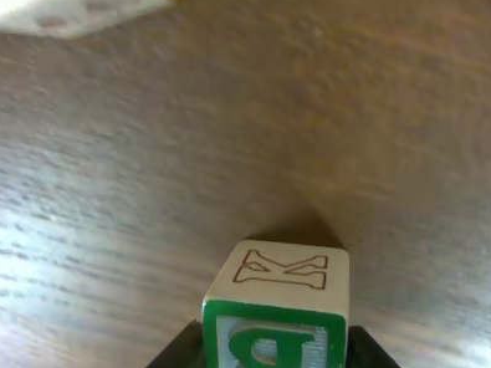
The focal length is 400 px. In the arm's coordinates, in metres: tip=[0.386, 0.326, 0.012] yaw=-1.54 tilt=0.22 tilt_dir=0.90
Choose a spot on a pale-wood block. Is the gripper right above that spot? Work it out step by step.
Pale-wood block: at (276, 346)
Spot straight below the gripper: (271, 344)
Gap right in the picture: about 0.003 m
Gap up in the picture: about 0.009 m
Picture right, in the arm's axes = (cos(yaw), sin(yaw)) = (cos(-1.54), sin(-1.54)) = (0.031, -1.000)
Picture up, in the arm's axes = (-sin(yaw), cos(yaw)) = (1.000, 0.031)
Move = gap right * picture right + gap up * picture up = 0.003 * (0.031, -1.000) + 0.009 * (1.000, 0.031) = (0.009, -0.003) m
Goal = tip + move = (0.386, 0.326) + (0.009, -0.003) = (0.395, 0.323) m
Distance to move = sqrt(0.009^2 + (-0.003)^2) = 0.009 m
Lined up (within 0.02 m)? 0.009 < 0.02, so yes
